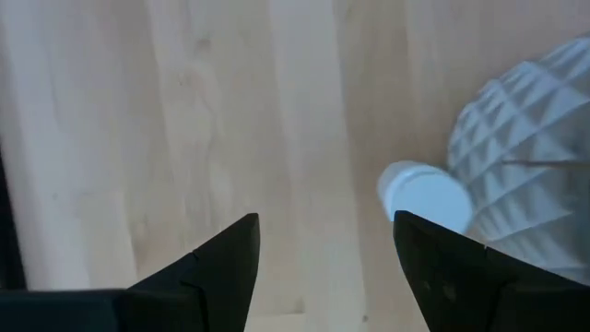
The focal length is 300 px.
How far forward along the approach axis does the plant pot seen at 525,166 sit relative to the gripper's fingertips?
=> 0.9 cm
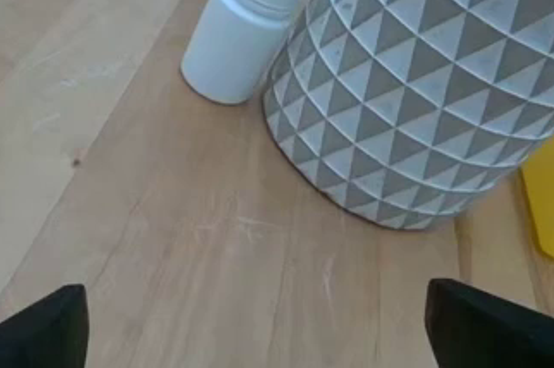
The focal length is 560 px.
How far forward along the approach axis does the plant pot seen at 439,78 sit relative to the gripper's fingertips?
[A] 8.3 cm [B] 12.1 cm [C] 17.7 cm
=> B
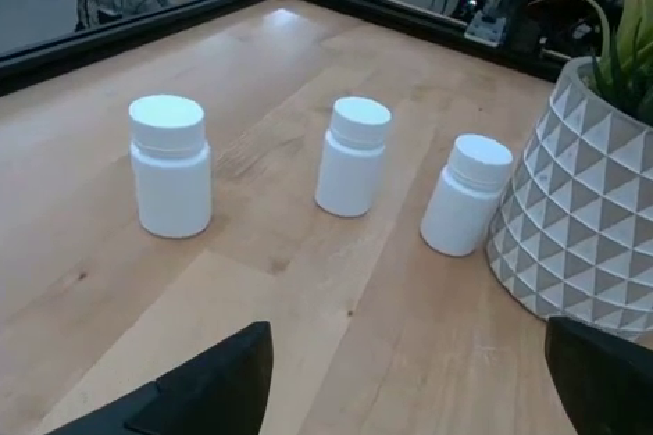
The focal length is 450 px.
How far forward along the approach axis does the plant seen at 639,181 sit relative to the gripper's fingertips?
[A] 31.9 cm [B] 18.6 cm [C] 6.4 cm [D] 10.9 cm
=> D
